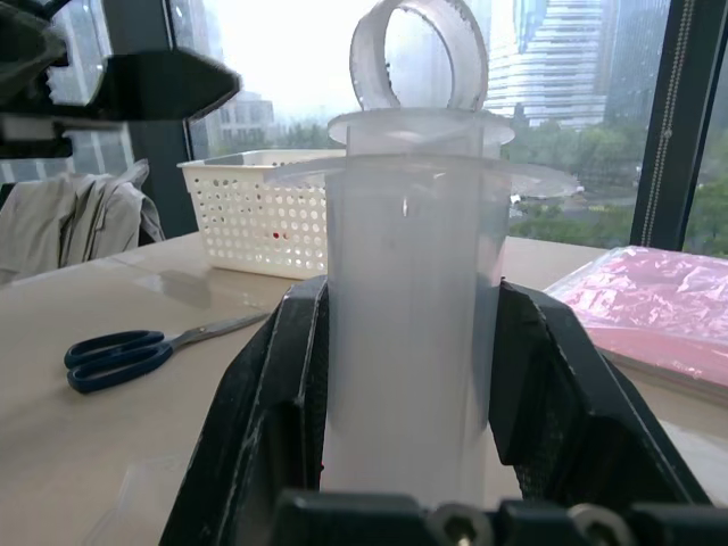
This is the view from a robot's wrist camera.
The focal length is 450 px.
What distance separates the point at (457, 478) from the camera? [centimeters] It's roughly 8.5 cm from the lens.
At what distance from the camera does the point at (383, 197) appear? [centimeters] 7.8 cm.
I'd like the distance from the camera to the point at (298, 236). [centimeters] Somewhere near 48.5 cm.
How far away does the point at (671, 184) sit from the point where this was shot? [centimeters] Depth: 64.1 cm.
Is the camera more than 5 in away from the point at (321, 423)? nope
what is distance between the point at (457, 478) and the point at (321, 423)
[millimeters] About 30 mm.
